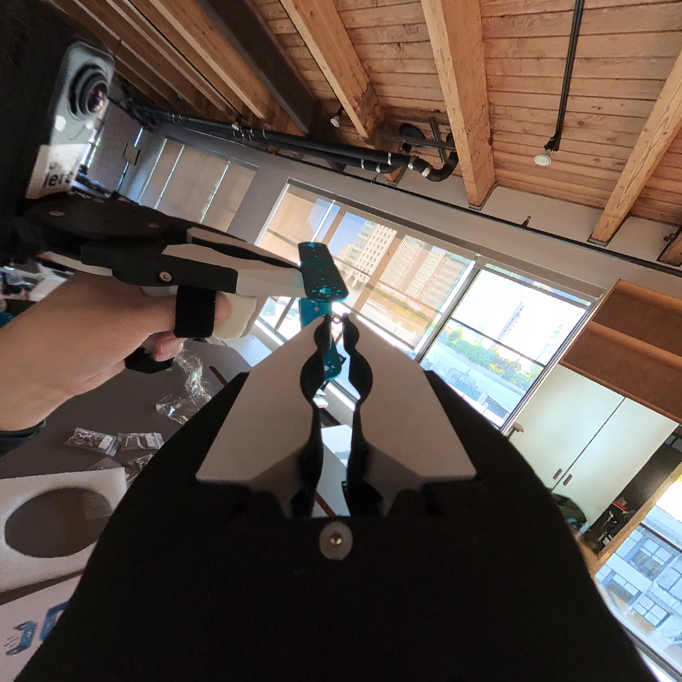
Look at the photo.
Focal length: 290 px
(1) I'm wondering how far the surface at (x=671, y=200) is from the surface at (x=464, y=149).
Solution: 1.62 metres
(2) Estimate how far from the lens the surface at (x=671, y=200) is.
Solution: 2.23 metres
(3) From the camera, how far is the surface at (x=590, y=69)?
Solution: 1.73 metres
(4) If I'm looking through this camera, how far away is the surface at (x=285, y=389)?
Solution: 0.09 metres
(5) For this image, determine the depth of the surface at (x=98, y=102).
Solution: 0.15 metres
